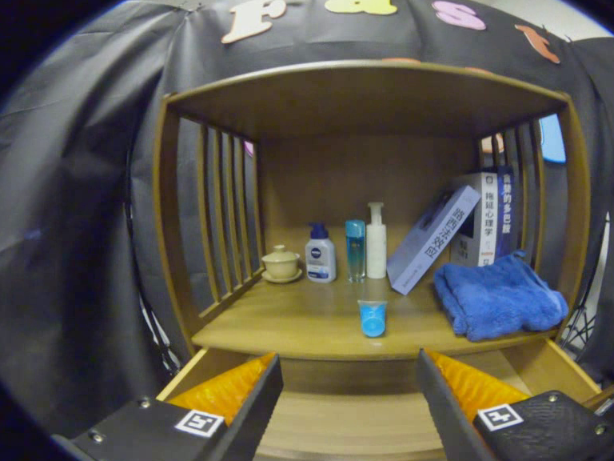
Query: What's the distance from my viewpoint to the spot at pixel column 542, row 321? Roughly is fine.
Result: Looks like 0.20 m.
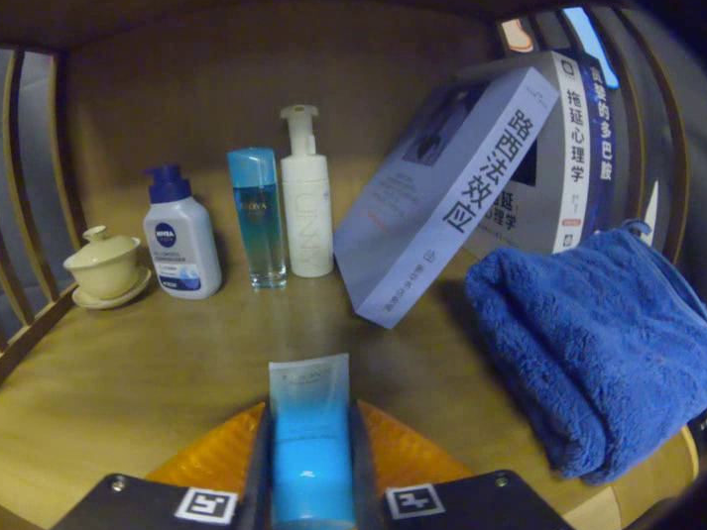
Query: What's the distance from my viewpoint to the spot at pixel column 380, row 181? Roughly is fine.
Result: Looks like 0.32 m.
